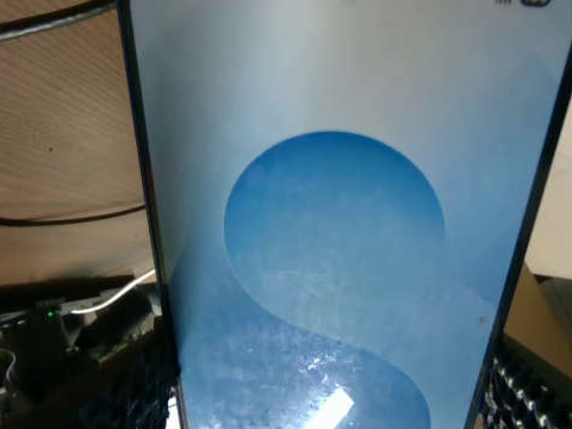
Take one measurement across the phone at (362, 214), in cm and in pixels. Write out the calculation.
Actual size ≈ 7.5 cm
Edges: (149, 214), (535, 214)
Size in pixels = 535 - 149 = 386 px
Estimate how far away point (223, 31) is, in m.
0.063
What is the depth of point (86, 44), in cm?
16.9
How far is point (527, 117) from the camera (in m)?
0.065
